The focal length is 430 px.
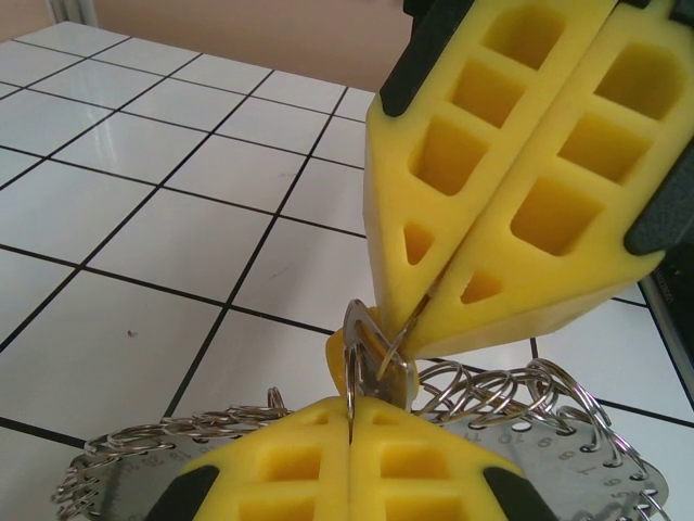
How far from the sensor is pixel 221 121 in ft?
1.459

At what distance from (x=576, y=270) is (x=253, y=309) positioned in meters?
0.231

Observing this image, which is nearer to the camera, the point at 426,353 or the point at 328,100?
the point at 426,353

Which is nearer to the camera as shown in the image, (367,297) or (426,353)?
(426,353)

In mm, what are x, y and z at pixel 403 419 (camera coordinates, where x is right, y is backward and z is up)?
(11, -80, -29)

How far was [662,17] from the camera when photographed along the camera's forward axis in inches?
2.53

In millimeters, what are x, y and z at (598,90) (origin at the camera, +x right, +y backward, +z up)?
(42, -71, 29)

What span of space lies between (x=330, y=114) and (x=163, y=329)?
33.3 cm

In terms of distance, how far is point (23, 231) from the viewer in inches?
11.49

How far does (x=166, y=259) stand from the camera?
29.3 centimetres

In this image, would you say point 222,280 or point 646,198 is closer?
point 646,198

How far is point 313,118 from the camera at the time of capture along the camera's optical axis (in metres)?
0.478

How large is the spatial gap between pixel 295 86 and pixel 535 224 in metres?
0.519

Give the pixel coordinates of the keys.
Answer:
[393,371]

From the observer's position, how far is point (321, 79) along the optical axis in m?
0.563

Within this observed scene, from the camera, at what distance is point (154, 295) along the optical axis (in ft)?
0.883

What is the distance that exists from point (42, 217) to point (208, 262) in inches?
4.97

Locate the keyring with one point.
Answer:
(521, 396)

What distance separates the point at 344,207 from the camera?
36.6 cm
